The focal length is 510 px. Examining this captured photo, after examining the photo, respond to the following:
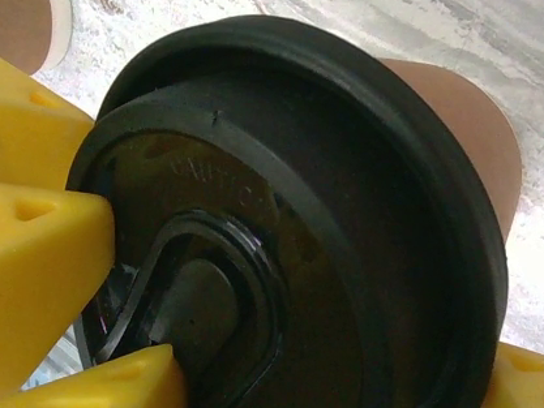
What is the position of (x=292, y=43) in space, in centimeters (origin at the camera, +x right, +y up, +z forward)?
(0.3, 2.5, 7.8)

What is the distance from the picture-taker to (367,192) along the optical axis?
0.226 feet

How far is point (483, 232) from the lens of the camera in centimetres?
7.1

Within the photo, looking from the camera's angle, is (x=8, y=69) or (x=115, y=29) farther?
(x=115, y=29)

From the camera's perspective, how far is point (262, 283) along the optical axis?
7.4 centimetres

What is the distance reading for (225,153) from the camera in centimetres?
7.3

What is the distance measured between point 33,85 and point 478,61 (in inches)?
4.62

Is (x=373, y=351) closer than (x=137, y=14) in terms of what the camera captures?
Yes

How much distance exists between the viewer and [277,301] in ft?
0.243

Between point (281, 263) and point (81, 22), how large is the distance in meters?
0.216

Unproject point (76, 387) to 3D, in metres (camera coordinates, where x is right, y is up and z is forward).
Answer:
(-0.028, -0.026, 0.078)

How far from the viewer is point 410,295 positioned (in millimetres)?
68

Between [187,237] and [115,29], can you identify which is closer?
[187,237]

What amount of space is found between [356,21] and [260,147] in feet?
0.366

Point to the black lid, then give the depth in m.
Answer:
(333, 252), 0.066 m

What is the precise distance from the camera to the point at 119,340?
0.316ft

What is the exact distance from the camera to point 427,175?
0.070 metres
